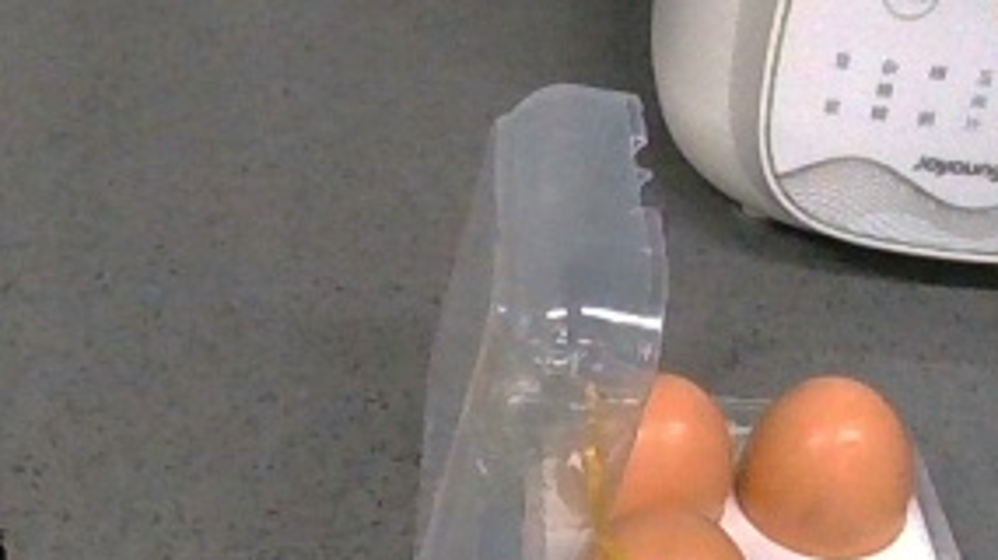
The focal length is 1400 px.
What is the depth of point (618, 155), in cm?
25.8
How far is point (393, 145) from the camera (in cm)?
56.6
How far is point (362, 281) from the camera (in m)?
0.48
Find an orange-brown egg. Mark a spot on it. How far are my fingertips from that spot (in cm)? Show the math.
Where the fingertips would meet: pixel (566, 535), depth ≈ 10.2 cm
Orange-brown egg: pixel (831, 467), depth ≈ 32.7 cm
Forward = object depth - fingertip depth = 32.7 - 10.2 = 22.5 cm
Right of the fingertips ≈ 8.2 cm
Down from the fingertips ≈ 3.2 cm
Total distance = √(forward² + right² + down²) = √(22.5² + 8.2² + 3.2²) = 24.2 cm
